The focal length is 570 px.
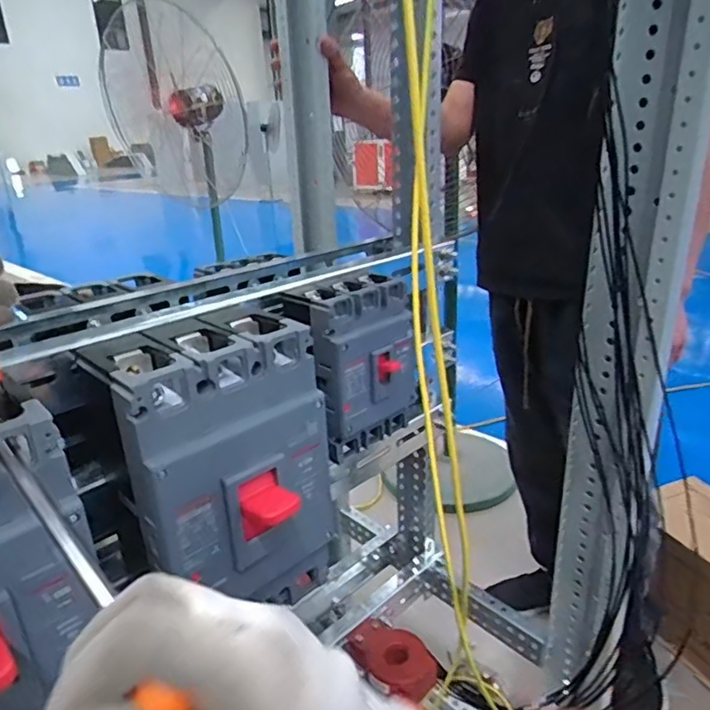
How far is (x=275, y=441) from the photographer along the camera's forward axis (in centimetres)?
43.7

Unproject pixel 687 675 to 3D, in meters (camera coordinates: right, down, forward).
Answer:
(0.617, 0.596, 1.055)

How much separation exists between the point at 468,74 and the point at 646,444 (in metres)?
0.704

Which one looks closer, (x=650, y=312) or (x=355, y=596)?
(x=650, y=312)

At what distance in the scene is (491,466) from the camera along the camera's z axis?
1.824 metres

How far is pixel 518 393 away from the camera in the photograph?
40.85 inches

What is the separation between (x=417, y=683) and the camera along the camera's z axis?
68.1cm

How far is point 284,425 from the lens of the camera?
1.446 ft

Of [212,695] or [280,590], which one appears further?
[280,590]

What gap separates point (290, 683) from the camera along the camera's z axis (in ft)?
0.629

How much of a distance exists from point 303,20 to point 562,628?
36.52 inches

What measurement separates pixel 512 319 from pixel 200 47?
1698 mm

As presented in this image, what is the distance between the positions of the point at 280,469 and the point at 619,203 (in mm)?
400

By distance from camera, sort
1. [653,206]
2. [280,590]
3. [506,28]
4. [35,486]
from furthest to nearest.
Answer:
[506,28], [653,206], [280,590], [35,486]

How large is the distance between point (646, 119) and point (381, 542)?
28.43 inches

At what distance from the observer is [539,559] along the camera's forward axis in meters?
1.242

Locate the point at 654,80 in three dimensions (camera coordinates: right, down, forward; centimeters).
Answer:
(27.5, -25.2, 52.1)

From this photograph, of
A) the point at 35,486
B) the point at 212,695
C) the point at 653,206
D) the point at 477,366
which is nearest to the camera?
the point at 212,695

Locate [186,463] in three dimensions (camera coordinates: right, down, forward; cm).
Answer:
(-11.4, 7.4, 38.6)

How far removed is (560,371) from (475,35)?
0.573 meters

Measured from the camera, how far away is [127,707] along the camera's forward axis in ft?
0.609

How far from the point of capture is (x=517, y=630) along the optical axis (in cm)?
82.3

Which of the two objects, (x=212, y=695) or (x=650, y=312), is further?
(x=650, y=312)
